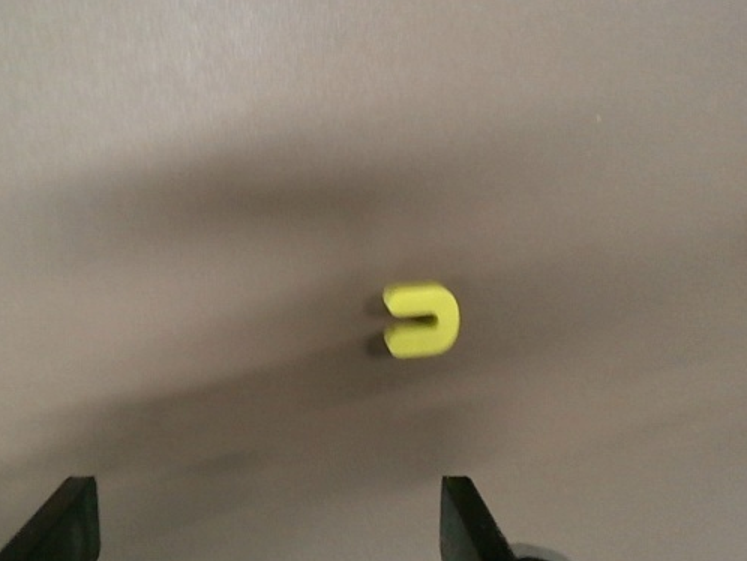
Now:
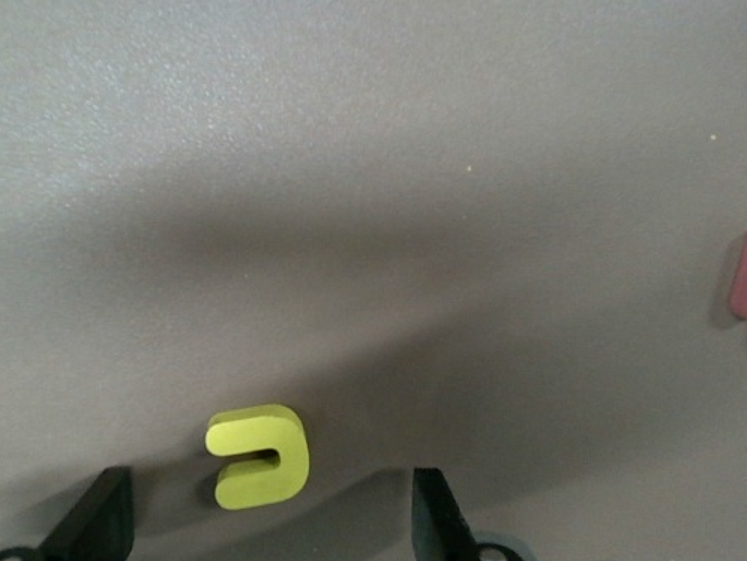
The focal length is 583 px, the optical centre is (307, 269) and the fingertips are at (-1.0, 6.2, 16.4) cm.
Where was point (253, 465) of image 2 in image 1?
[415, 326]
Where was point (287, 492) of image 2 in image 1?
[440, 349]
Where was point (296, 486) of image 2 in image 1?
[447, 344]
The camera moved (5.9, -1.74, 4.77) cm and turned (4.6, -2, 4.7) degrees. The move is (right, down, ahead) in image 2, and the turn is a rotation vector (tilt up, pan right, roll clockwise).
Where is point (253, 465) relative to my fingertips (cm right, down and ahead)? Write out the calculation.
Same point in image 1: (415, 326)
Lens distortion: small
With the camera's turn undone = (415, 326) rotated by (-4.6, 2, -4.7) degrees = (444, 364)
Shift in x = 444 - 253 = 191 px
Pixels from centre = 444 - 307 = 137 px
Depth = (focal length * move right - pixels from centre * move ahead) / shift = (583 * 5.9 - 137 * 4.77) / 191 = (3439.7 - 653.49) / 191 = 2786.21 / 191 = 14.6 cm
Right of the camera = (x - centre x) * depth / focal length = (253 - 307) * 14.6 / 583 = -1.4 cm
Down from the camera = (y - centre y) * depth / focal length = (465 - 269) * 14.6 / 583 = 4.9 cm
Offset = (right, down, depth) - fingertips = (-1.4, 4.9, 14.6) - (-1.0, 6.2, 16.4) = (-0.4, -1.3, -1.8) cm
Between the fingers? maybe
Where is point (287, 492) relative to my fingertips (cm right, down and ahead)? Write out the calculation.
Same point in image 1: (440, 349)
Lens distortion: small
With the camera's turn undone = (440, 349) rotated by (-4.6, 2, -4.7) degrees = (472, 386)
Shift in x = 472 - 287 = 185 px
Pixels from centre = 472 - 307 = 165 px
Depth = (focal length * move right - pixels from centre * move ahead) / shift = (583 * 5.9 - 165 * 4.77) / 185 = (3439.7 - 787.05) / 185 = 2652.65 / 185 = 14.3 cm
Right of the camera = (x - centre x) * depth / focal length = (287 - 307) * 14.3 / 583 = -0.5 cm
Down from the camera = (y - centre y) * depth / focal length = (492 - 269) * 14.3 / 583 = 5.5 cm
Offset = (right, down, depth) - fingertips = (-0.5, 5.5, 14.3) - (-1.0, 6.2, 16.4) = (0.5, -0.7, -2.1) cm
Between the fingers? yes
